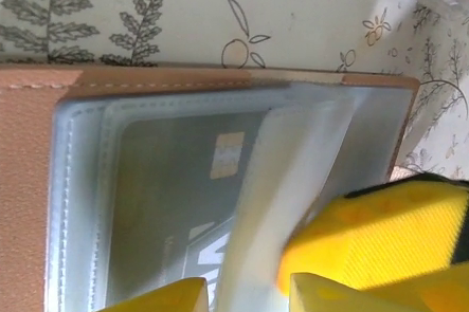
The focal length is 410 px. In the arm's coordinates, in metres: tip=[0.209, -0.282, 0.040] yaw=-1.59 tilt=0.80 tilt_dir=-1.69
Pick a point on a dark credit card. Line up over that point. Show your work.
Dark credit card: at (164, 207)
Spot straight below the gripper: (197, 254)
Offset right in the image ≈ -0.006 m
Offset up in the image ≈ 0.019 m
Image right, in the arm's axes = (cos(yaw), sin(yaw)) = (cos(-1.59), sin(-1.59)) = (-0.019, -1.000)
Image up, in the arm's axes = (-sin(yaw), cos(yaw)) = (1.000, -0.019)
Move = offset right × image right + offset up × image up = -0.006 × (-0.019, -1.000) + 0.019 × (1.000, -0.019) = (0.019, 0.006) m
Target = tip + move = (0.209, -0.282) + (0.019, 0.006) = (0.228, -0.276) m
Distance to move = √(0.019² + 0.006²) = 0.01992 m
Lined up before moving (within 0.02 m)? 0.01992 < 0.02, so yes
